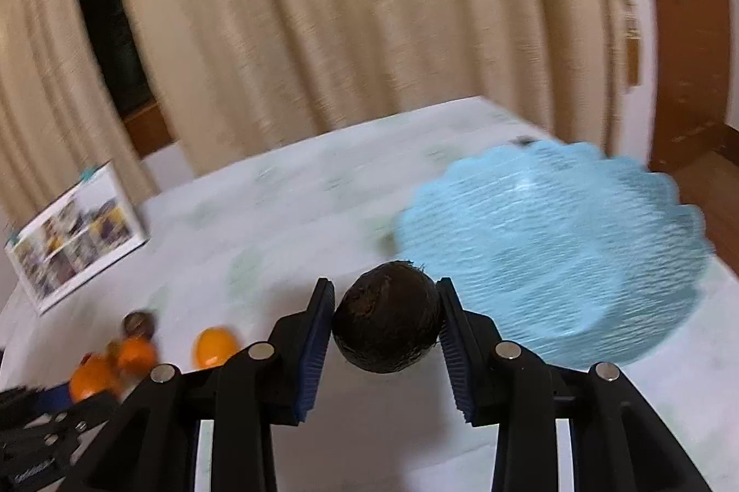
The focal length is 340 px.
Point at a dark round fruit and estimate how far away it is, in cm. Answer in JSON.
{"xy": [386, 320], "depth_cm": 10.0}
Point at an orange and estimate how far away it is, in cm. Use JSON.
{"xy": [216, 345], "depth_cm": 20.5}
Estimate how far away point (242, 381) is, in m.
0.06
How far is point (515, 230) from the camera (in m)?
0.26
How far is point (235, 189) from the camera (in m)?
0.48
